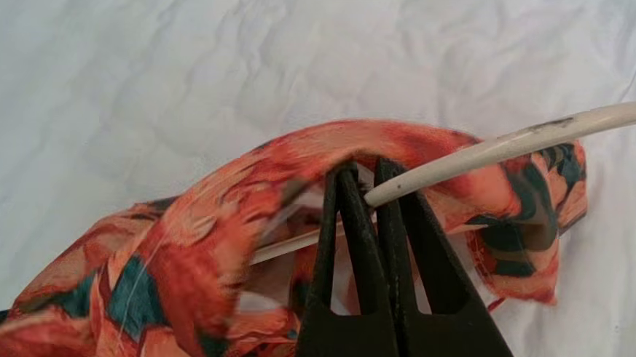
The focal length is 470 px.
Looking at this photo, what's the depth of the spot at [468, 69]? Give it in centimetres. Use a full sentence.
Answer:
The depth of the spot at [468, 69] is 48.2 cm.
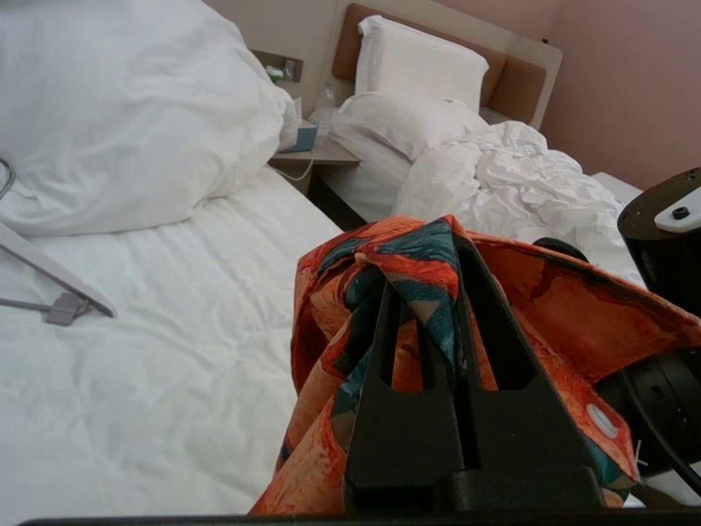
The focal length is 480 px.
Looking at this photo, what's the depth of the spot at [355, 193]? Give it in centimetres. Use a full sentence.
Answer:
The depth of the spot at [355, 193] is 180.9 cm.
